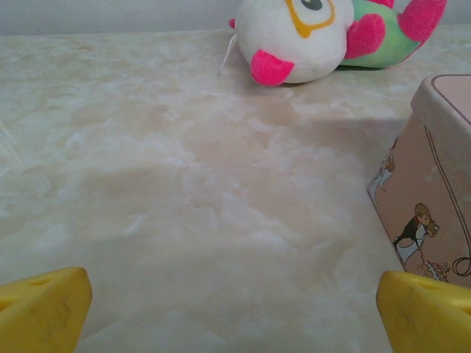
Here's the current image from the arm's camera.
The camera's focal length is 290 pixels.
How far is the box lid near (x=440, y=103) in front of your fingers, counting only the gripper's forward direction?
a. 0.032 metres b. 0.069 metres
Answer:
b
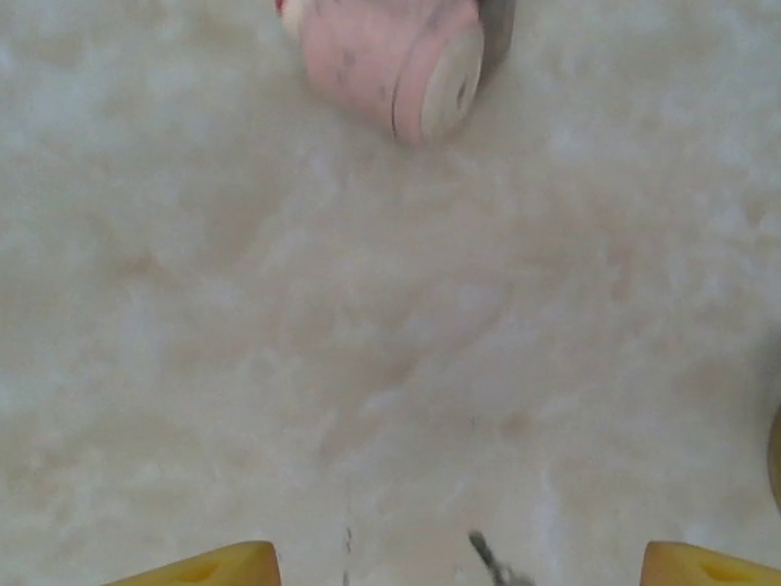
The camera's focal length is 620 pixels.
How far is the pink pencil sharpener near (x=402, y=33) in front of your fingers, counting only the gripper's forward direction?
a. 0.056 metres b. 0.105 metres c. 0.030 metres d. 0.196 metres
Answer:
d
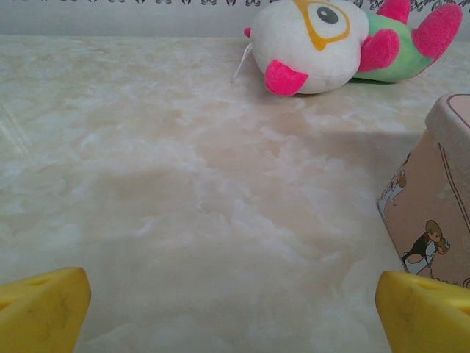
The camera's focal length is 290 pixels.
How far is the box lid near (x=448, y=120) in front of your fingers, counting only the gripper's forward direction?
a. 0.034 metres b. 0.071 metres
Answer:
b
